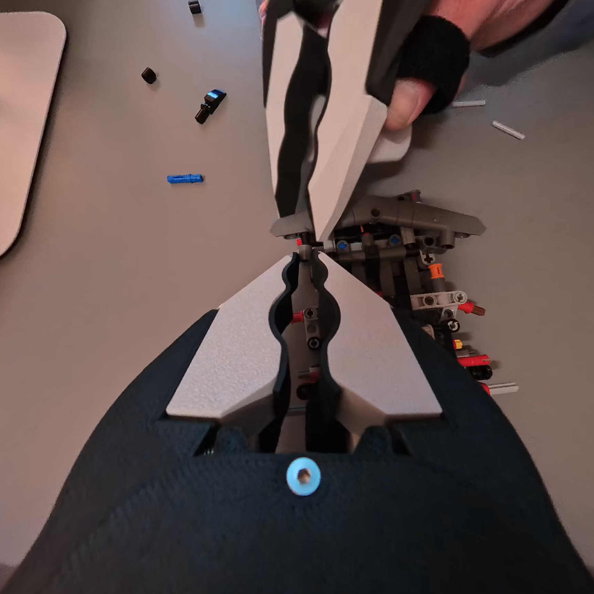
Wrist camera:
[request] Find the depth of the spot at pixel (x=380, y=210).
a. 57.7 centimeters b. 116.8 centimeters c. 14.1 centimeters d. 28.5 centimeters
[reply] c. 14.1 centimeters
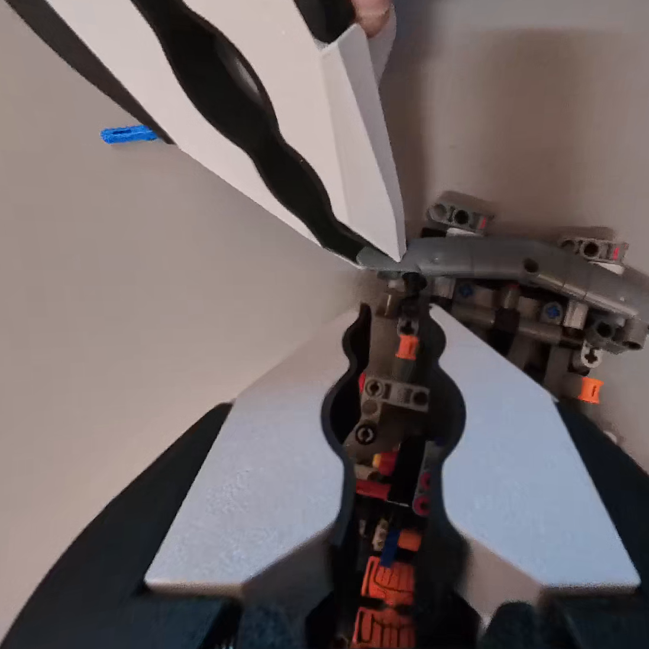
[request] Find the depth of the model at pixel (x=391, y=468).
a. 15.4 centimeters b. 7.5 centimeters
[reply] a. 15.4 centimeters
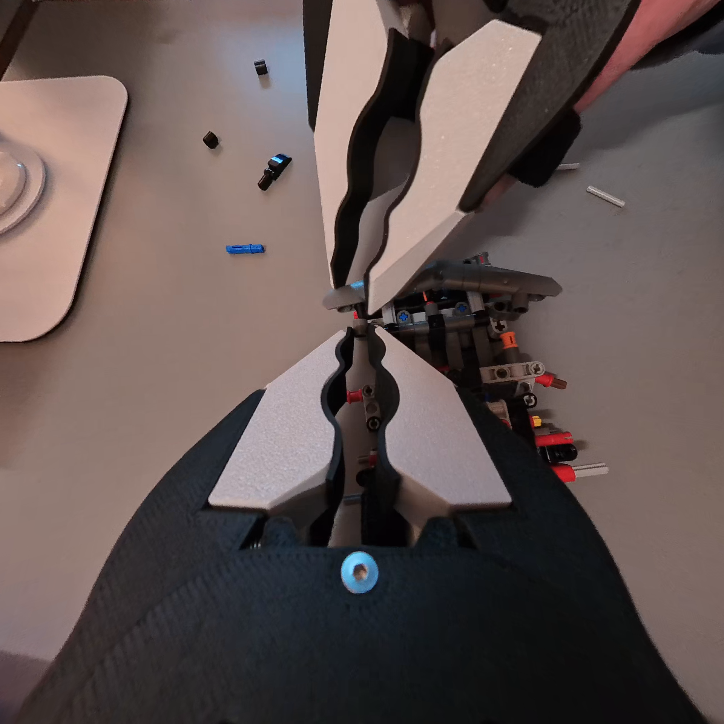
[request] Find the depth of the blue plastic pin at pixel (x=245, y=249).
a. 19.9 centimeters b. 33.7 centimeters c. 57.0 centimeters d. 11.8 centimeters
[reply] a. 19.9 centimeters
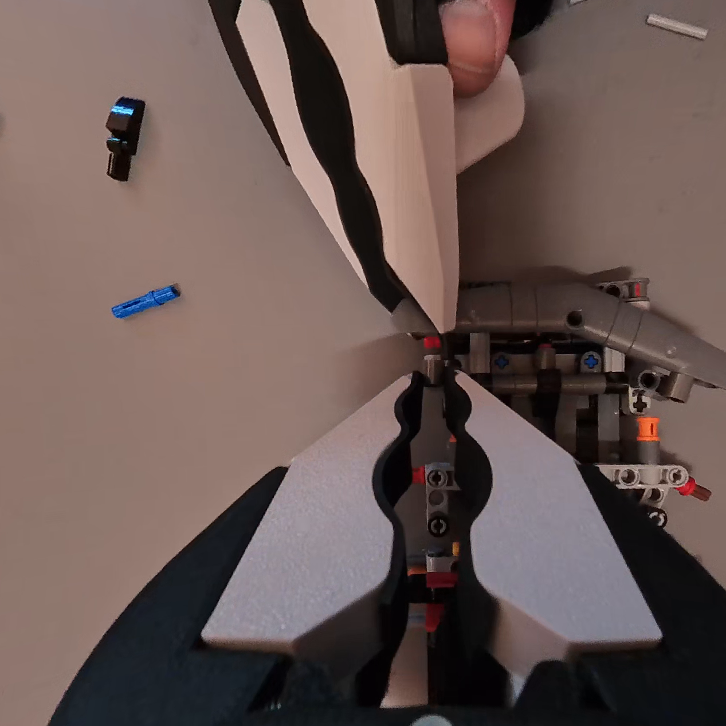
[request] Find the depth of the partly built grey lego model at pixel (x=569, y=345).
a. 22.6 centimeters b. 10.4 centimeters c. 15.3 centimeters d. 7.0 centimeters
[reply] c. 15.3 centimeters
